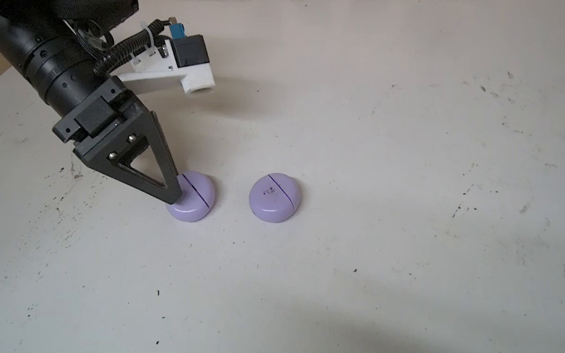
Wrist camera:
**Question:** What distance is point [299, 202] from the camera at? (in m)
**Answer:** 0.300 m or so.

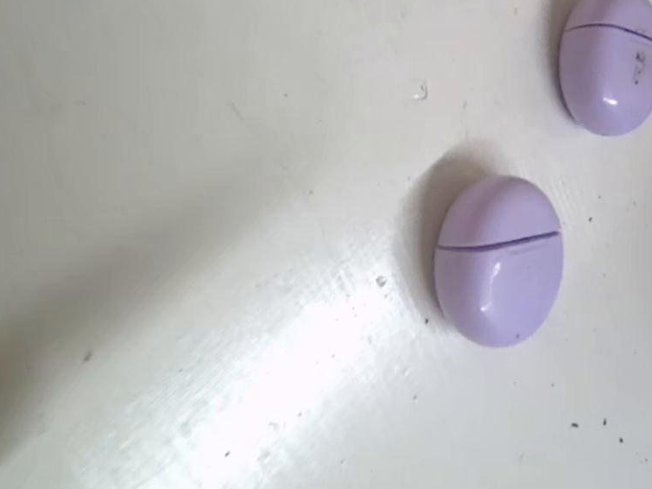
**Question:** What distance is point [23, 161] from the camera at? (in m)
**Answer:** 0.116 m or so.

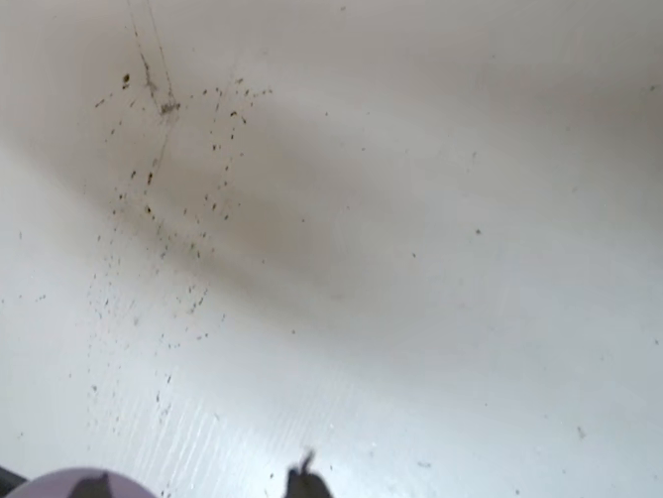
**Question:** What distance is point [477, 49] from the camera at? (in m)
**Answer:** 0.243 m or so.

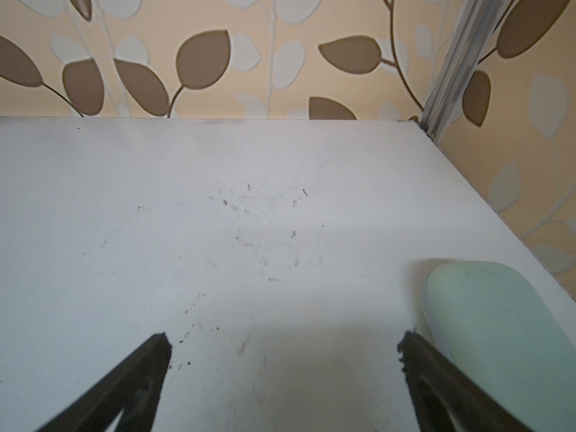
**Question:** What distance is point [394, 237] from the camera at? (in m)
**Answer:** 0.261 m or so.

